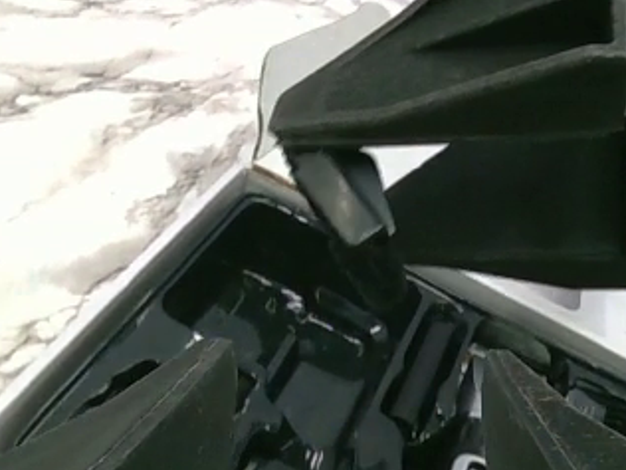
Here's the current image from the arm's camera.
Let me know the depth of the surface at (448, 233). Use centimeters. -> 21.5 centimeters
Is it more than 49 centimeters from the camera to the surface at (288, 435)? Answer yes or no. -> no
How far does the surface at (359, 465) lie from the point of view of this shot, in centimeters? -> 30.5 centimeters
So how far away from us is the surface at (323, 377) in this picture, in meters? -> 0.345 meters
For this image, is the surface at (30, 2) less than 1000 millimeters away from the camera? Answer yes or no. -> yes
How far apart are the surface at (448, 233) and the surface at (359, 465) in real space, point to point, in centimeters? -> 13.0 centimeters
